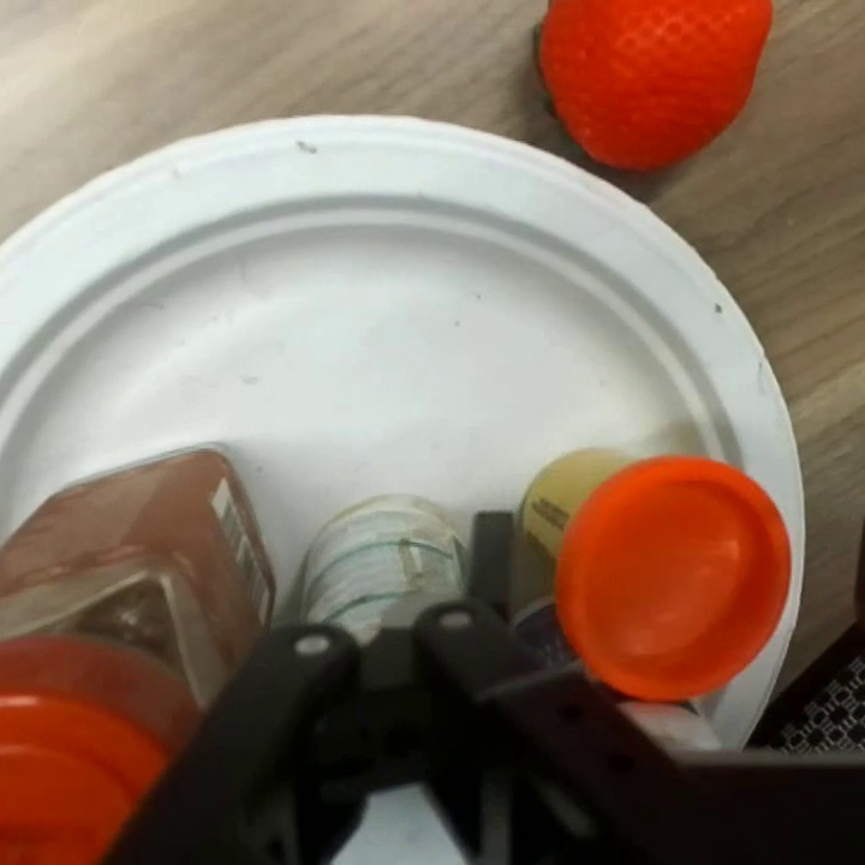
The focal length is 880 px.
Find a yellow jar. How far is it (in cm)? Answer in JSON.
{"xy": [675, 577], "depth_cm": 17.0}
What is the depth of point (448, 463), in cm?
22.2
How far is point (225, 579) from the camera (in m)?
0.164
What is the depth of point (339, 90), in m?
0.196
